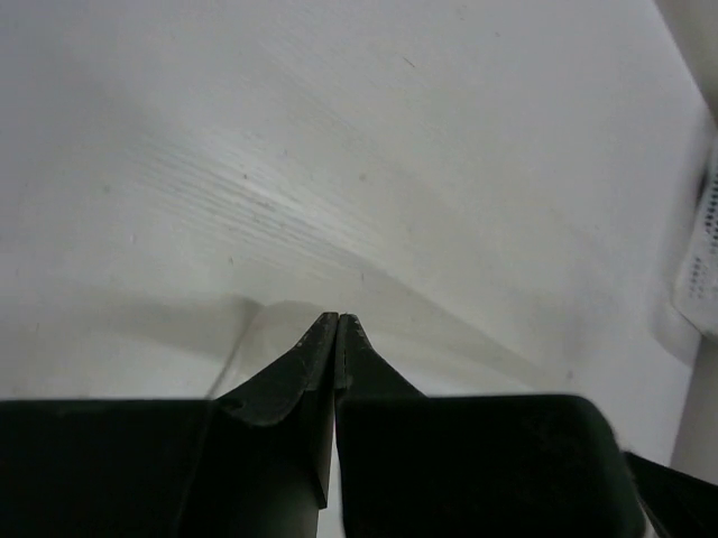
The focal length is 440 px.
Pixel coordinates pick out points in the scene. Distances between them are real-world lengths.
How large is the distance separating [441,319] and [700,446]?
2.128 ft

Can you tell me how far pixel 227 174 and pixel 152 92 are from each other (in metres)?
0.050

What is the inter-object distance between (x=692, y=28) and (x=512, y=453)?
2.365 ft

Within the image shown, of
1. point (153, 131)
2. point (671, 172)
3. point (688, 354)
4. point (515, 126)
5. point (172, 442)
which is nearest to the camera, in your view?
point (172, 442)

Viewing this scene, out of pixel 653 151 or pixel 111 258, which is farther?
pixel 653 151

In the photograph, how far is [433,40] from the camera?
0.301m

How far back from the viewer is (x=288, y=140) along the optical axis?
9.74 inches

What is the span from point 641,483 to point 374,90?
1.216 ft

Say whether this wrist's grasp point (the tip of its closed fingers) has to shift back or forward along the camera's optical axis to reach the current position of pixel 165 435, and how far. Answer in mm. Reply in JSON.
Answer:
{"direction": "back", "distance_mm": 117}

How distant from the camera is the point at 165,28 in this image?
205mm

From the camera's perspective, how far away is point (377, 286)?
29.6cm

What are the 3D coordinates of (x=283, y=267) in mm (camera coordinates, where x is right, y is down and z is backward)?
(-39, -5, -254)

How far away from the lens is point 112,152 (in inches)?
7.79

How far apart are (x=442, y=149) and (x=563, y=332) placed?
0.247 m

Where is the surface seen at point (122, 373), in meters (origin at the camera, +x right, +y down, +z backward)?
(-0.110, 0.048, -0.211)

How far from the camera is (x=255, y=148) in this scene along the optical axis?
0.236 m

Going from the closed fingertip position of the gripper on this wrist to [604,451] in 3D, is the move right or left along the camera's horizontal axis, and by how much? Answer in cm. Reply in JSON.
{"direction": "right", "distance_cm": 2.3}

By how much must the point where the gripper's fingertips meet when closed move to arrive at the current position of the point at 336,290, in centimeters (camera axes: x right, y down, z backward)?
(-0.4, -0.7, -12.8)

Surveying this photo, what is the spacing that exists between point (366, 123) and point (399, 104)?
0.032 m

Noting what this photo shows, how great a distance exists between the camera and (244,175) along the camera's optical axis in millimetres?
235

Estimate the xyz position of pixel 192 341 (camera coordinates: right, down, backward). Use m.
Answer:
(-0.083, 0.035, -0.228)

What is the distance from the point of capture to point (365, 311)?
0.292m

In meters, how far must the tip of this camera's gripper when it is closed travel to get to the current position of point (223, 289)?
0.107

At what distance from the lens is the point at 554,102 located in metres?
0.392

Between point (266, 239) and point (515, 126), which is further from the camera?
point (515, 126)

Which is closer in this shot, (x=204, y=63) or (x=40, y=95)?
(x=40, y=95)

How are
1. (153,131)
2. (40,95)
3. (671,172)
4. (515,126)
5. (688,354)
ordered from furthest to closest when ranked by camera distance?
(688,354) → (671,172) → (515,126) → (153,131) → (40,95)
